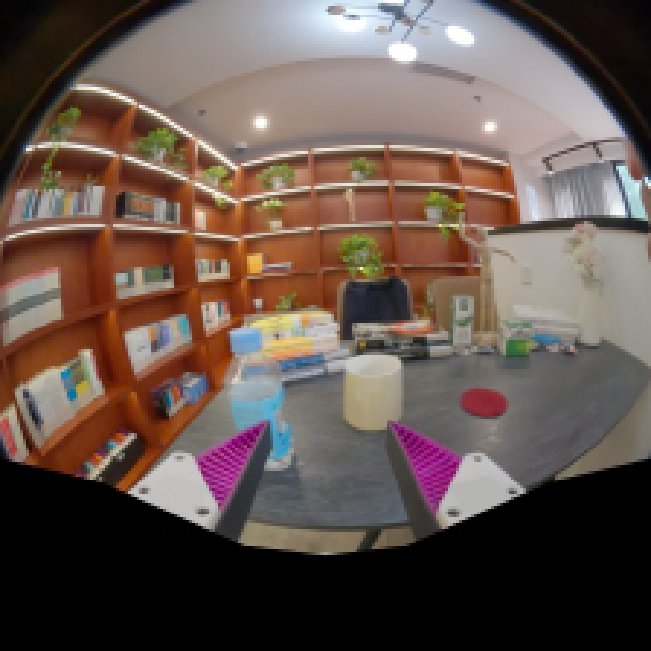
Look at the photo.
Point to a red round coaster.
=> [483, 402]
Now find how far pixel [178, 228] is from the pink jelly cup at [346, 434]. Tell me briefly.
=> I don't see a pink jelly cup.
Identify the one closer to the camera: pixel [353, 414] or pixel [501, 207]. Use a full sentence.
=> Between pixel [353, 414] and pixel [501, 207], the one that comes first in depth is pixel [353, 414].
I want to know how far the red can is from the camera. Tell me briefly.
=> This photo doesn't show any red can.
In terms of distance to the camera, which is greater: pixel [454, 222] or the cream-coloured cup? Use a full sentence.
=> Seen from the camera, of pixel [454, 222] and the cream-coloured cup the further one is pixel [454, 222].
